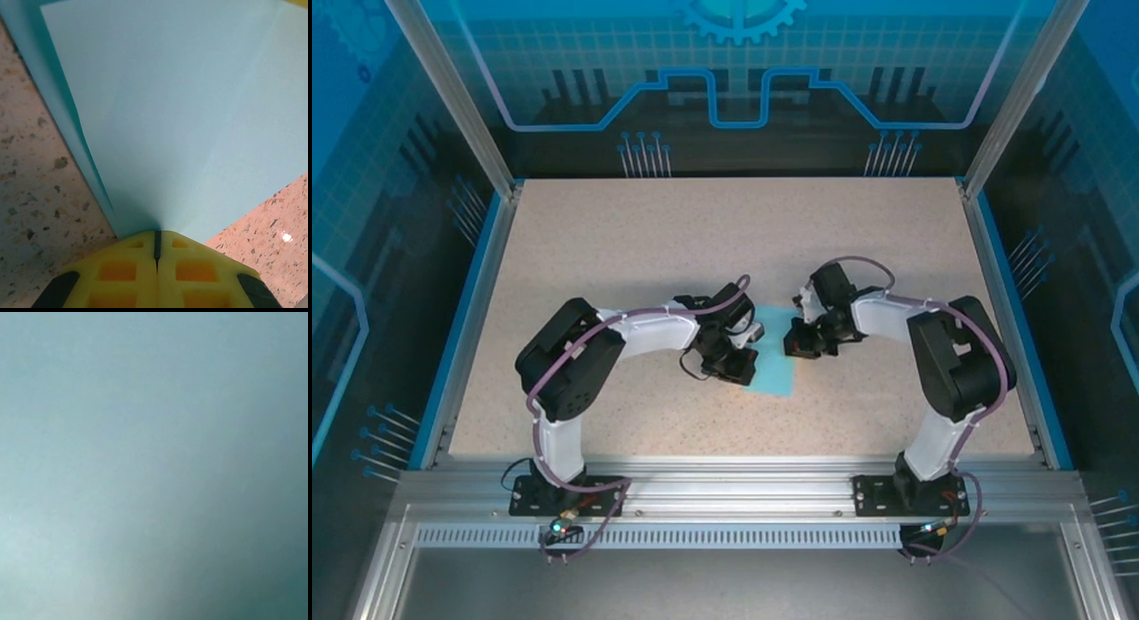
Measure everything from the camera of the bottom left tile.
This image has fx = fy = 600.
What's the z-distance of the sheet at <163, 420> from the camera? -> 7.6 centimetres
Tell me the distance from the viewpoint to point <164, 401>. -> 7.6 centimetres
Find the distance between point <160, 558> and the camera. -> 8.0 centimetres
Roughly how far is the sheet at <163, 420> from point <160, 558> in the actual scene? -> 1.9 centimetres
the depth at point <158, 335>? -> 7.5 centimetres
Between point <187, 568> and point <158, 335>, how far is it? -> 3.0 centimetres
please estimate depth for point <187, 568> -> 7.8 centimetres
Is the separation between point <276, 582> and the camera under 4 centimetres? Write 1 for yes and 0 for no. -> 0
